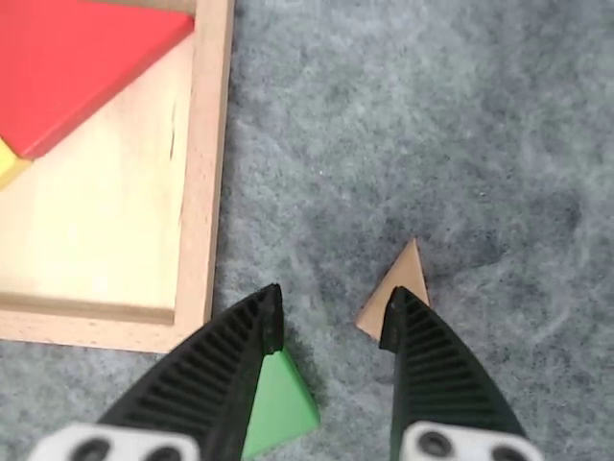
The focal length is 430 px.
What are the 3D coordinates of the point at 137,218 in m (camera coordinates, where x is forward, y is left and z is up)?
(0.144, 0.060, 0.004)

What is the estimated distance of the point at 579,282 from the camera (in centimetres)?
14.9

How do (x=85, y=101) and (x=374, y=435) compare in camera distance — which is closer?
(x=85, y=101)

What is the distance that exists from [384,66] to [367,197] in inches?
1.69

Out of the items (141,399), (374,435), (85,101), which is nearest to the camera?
(141,399)

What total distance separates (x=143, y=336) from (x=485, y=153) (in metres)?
0.128

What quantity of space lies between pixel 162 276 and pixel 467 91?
119mm

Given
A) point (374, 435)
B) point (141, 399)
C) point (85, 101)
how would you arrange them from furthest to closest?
point (374, 435), point (85, 101), point (141, 399)

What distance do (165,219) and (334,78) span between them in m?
0.073

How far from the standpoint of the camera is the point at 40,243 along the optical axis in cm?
14.5

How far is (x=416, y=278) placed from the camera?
140mm

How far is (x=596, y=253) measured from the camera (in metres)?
0.148

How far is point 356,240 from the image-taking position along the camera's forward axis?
0.148 meters

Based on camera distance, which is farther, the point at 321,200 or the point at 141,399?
the point at 321,200

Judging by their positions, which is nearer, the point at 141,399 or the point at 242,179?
the point at 141,399

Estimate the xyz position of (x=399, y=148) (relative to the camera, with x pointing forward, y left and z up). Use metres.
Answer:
(0.145, -0.028, 0.028)

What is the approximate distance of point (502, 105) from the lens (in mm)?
144

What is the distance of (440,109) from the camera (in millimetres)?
144

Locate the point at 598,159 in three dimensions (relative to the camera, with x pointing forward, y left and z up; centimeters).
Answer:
(14.5, -9.4, 2.4)

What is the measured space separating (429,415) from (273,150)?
9.5cm

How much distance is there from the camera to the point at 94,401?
0.153 metres

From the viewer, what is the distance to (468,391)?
8.8 cm
